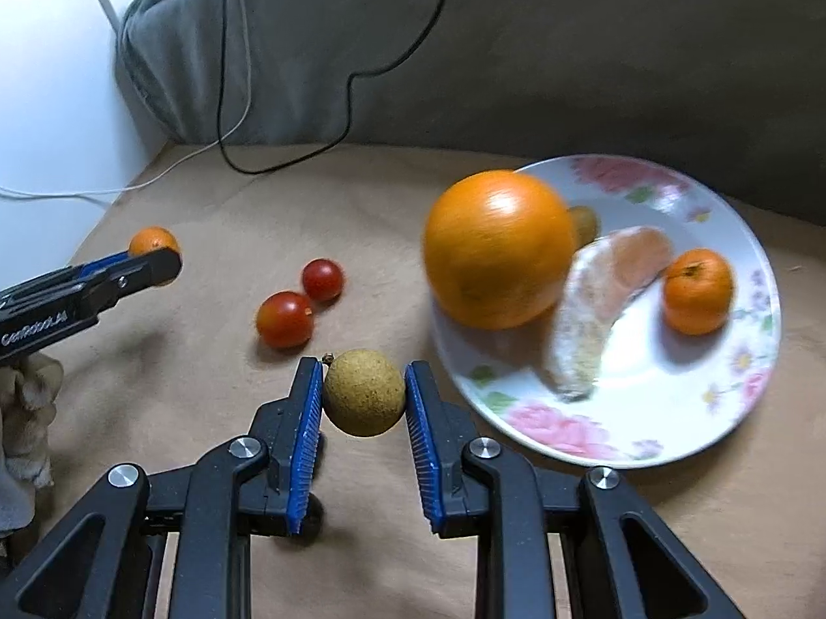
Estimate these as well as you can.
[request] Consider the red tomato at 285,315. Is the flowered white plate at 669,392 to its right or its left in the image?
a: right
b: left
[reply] a
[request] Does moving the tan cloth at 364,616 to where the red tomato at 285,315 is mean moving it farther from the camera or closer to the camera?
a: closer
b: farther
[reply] b
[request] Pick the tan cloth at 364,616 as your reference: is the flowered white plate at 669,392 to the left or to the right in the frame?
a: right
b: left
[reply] a
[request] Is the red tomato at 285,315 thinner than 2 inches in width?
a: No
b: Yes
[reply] b
